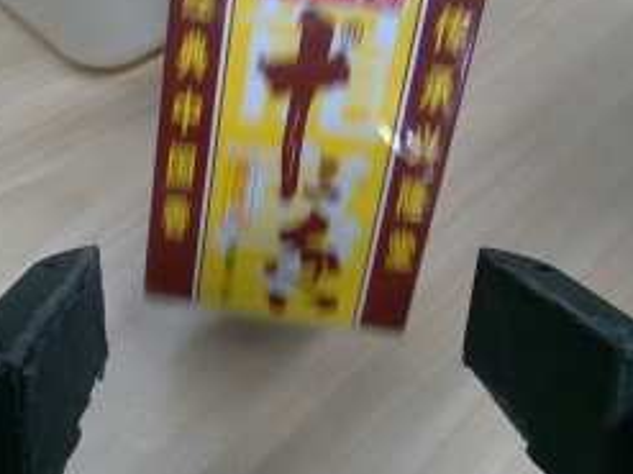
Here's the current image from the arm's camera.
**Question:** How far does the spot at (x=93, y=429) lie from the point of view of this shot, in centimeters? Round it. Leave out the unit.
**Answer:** 14

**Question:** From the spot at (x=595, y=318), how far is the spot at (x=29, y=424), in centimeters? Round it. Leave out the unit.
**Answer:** 7

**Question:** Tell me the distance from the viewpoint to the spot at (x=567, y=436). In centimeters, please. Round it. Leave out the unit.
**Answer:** 8

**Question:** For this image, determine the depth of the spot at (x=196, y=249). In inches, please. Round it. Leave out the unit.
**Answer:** 5

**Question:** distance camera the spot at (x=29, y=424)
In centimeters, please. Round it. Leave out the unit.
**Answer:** 6

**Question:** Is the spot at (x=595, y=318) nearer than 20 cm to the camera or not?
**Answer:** yes

